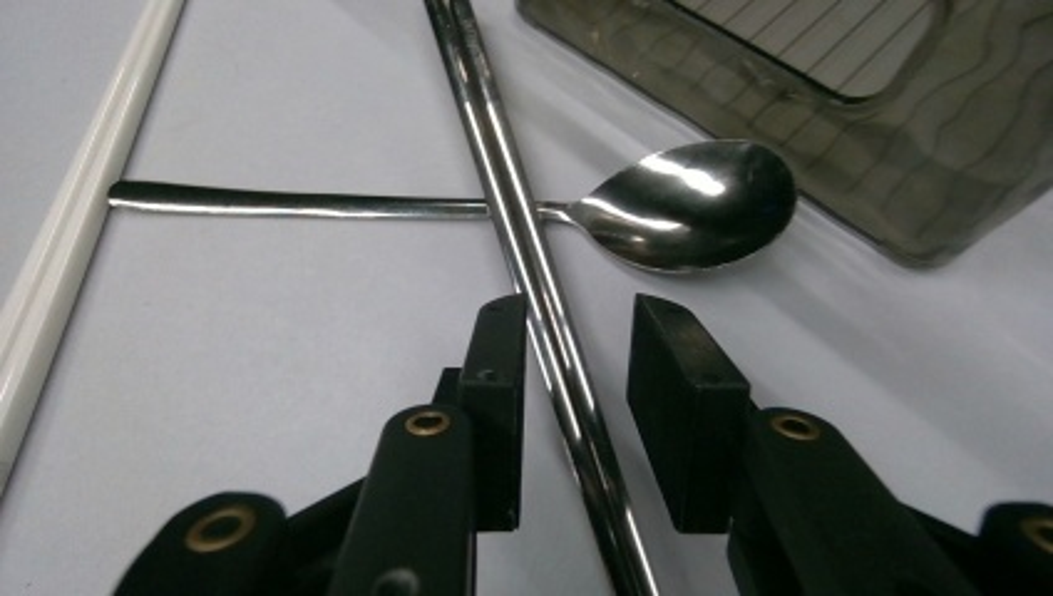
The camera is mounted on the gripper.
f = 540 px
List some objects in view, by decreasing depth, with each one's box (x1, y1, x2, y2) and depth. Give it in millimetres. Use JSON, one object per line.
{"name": "silver metal chopstick", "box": [425, 0, 658, 594], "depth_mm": 144}
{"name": "white chopstick", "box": [0, 0, 184, 494], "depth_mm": 143}
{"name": "silver metal spoon", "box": [109, 142, 797, 273], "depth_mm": 128}

